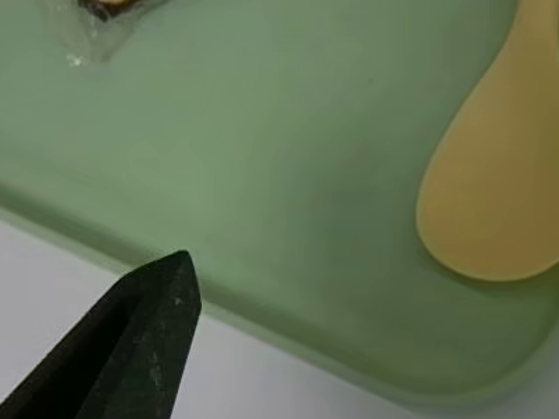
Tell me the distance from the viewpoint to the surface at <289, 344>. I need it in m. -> The camera is separated from the surface at <289, 344> by 0.242 m.
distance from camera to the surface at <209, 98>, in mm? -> In camera coordinates, the surface at <209, 98> has a depth of 265 mm.
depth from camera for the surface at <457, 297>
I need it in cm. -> The camera is separated from the surface at <457, 297> by 22.9 cm.
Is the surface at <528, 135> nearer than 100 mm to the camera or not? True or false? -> False
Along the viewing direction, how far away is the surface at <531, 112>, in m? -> The surface at <531, 112> lies at roughly 0.225 m from the camera.
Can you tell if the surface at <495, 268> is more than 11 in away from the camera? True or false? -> False
